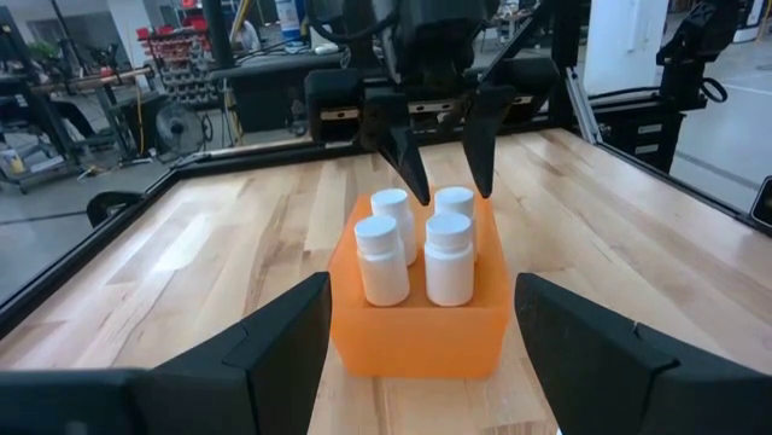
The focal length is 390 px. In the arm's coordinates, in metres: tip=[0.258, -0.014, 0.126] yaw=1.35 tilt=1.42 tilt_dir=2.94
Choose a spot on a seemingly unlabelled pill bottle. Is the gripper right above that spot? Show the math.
Seemingly unlabelled pill bottle: at (449, 254)
Spot straight below the gripper: below the image
Gap right in the image ≈ 0.024 m
Gap up in the image ≈ 0.160 m
Image right, in the arm's axes = (cos(yaw), sin(yaw)) = (cos(1.35), sin(1.35)) = (0.219, 0.976)
Image up, in the arm's axes = (-sin(yaw), cos(yaw)) = (-0.976, 0.219)
Move = gap right × image right + gap up × image up = 0.024 × (0.219, 0.976) + 0.160 × (-0.976, 0.219) = (-0.151, 0.058) m
Goal = tip + move = (0.258, -0.014) + (-0.151, 0.058) = (0.107, 0.044) m
Length of the move = √((-0.151)² + 0.058²) = 0.162 m
Lined up (within 0.02 m)? 0.162 ≥ 0.02, so no
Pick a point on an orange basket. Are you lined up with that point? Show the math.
Orange basket: at (414, 338)
Spot straight below the gripper: below the image
Gap right in the image ≈ -0.008 m
Gap up in the image ≈ 0.099 m
Image right, in the arm's axes = (cos(yaw), sin(yaw)) = (cos(1.35), sin(1.35)) = (0.219, 0.976)
Image up, in the arm's axes = (-sin(yaw), cos(yaw)) = (-0.976, 0.219)
Move = gap right × image right + gap up × image up = -0.008 × (0.219, 0.976) + 0.099 × (-0.976, 0.219) = (-0.098, 0.014) m
Goal = tip + move = (0.258, -0.014) + (-0.098, 0.014) = (0.160, 0.000) m
Length of the move = √((-0.098)² + 0.014²) = 0.099 m
Lined up (within 0.02 m)? 0.099 ≥ 0.02, so no
